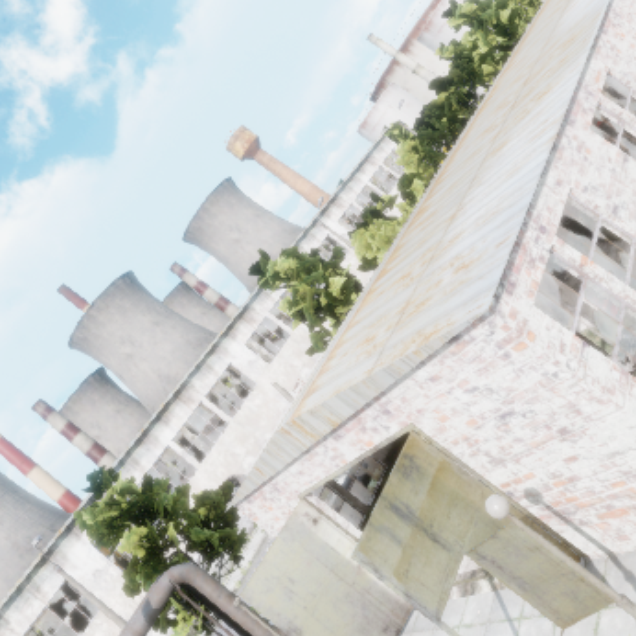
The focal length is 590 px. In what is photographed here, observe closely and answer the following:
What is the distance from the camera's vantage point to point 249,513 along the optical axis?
18921 mm

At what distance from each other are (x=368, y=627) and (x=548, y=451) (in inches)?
319

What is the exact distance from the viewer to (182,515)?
22.5m

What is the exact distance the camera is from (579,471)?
35.7 ft

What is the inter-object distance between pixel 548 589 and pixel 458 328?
16.8 ft

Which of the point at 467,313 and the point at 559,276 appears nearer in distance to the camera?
the point at 467,313

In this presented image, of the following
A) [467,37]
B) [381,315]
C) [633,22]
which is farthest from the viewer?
[467,37]

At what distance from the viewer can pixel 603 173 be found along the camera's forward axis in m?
13.0

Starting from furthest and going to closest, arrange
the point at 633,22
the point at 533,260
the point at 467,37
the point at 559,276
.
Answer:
the point at 467,37 > the point at 559,276 > the point at 633,22 > the point at 533,260

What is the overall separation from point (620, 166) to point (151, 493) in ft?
56.8

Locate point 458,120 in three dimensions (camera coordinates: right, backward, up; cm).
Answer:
(973, -4197, 1416)

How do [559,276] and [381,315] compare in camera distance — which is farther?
[559,276]

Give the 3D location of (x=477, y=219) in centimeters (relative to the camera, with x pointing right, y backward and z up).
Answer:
(329, -1289, 216)

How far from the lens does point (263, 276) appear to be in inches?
1208

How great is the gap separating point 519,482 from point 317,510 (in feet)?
20.8

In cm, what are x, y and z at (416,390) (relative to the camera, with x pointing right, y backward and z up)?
(173, -1136, -126)

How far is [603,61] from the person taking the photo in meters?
16.2

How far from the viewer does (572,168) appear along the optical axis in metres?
12.6

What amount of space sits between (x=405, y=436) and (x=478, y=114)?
12.7m

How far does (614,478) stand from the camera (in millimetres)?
10626

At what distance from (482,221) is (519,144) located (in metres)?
3.42

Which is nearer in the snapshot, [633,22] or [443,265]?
[443,265]

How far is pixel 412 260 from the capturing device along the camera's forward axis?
1507 centimetres
